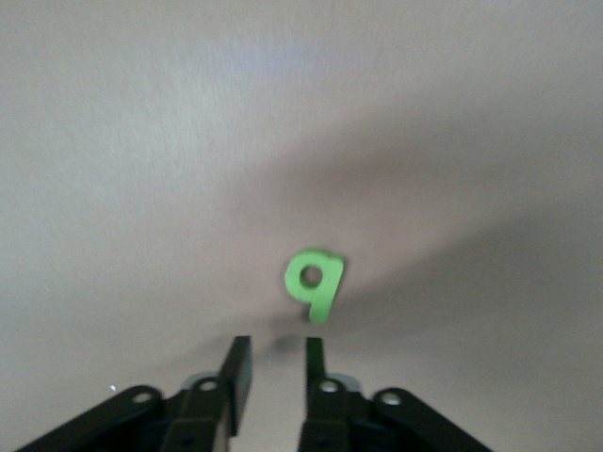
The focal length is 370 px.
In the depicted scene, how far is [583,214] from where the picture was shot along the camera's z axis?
0.16 metres

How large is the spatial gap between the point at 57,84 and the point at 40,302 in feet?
0.35

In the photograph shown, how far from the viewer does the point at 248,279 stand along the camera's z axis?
6.86 inches

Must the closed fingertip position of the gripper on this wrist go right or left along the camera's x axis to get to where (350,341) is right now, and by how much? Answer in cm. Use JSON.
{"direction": "right", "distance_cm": 3.3}

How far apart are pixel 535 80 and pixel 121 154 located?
18.0cm

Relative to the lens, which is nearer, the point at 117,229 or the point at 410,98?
the point at 410,98

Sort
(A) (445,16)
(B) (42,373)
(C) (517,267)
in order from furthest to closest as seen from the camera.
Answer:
(B) (42,373) > (C) (517,267) > (A) (445,16)

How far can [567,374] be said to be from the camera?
0.18 metres

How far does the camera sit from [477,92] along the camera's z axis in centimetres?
14.9

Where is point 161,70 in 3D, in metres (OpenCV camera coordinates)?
(-0.061, -0.067, 0.155)

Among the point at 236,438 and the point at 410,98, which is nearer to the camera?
the point at 410,98

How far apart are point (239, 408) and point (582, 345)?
0.16m

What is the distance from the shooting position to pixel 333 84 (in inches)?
5.98

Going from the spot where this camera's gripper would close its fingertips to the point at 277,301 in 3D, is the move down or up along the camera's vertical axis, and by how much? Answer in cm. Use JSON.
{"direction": "up", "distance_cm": 2.4}

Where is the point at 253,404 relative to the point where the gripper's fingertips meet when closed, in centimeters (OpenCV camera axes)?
(-1.5, 3.3, 2.6)

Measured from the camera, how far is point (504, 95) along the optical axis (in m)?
0.15

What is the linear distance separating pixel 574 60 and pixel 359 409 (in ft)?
0.51

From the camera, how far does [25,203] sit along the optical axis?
6.77 inches

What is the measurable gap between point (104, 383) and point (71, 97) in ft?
0.47

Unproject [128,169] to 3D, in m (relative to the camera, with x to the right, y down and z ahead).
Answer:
(-0.080, -0.027, 0.165)

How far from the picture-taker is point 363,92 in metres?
0.15

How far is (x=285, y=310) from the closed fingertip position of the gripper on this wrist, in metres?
0.02

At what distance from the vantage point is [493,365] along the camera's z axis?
0.583 ft

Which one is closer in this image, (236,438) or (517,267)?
(517,267)

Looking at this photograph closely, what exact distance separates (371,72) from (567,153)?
90 millimetres

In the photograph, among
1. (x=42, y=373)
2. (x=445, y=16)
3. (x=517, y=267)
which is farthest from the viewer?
(x=42, y=373)

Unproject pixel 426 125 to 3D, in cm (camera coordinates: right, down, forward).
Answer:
(5.2, -4.3, 15.4)
